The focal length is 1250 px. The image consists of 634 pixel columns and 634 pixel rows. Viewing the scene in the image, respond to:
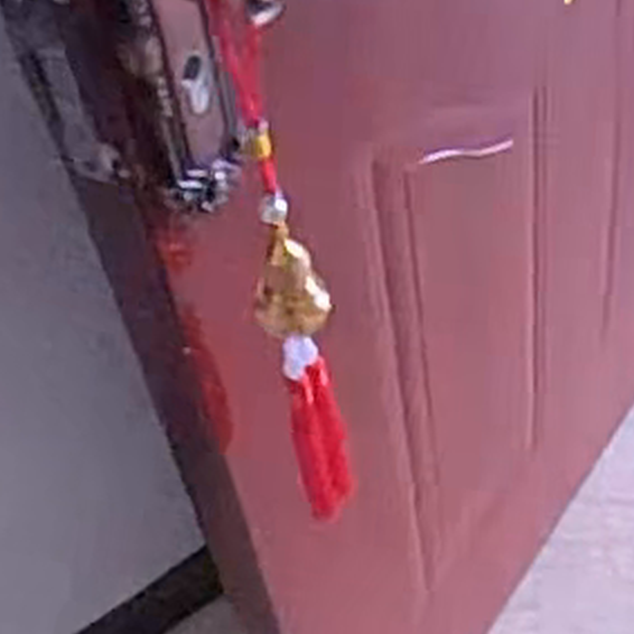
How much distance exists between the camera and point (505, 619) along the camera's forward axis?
127.2 cm

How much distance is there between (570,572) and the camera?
4.271 ft

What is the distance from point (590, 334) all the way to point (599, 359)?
4.2 centimetres

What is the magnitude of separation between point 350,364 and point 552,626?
343mm

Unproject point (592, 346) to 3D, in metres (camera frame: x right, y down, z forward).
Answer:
(0.349, 0.036, 1.606)

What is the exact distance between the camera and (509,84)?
4.042 feet

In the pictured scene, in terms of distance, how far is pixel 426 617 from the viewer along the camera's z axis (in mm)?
1215

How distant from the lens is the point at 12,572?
1.152 metres

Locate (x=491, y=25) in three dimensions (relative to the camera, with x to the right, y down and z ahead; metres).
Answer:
(0.163, -0.272, 1.156)

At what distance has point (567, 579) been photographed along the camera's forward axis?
1297 millimetres

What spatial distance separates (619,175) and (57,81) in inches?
41.39

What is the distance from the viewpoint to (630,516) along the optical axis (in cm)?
133.6

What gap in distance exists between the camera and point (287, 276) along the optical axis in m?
0.549

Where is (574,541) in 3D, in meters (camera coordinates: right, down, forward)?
(0.266, 0.230, 1.323)

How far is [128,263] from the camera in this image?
0.587 m
